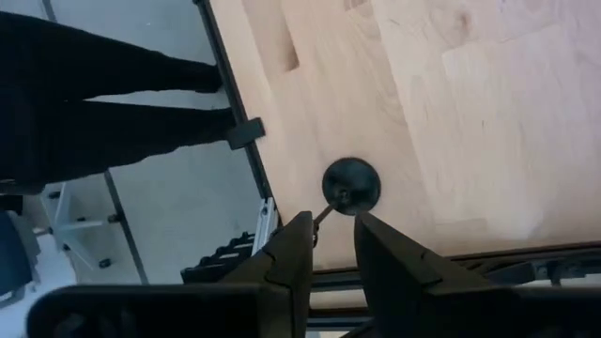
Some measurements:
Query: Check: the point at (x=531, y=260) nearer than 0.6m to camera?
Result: yes
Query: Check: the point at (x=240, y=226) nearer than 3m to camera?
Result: yes
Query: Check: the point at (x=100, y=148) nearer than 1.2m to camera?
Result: yes
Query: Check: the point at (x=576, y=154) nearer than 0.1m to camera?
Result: no
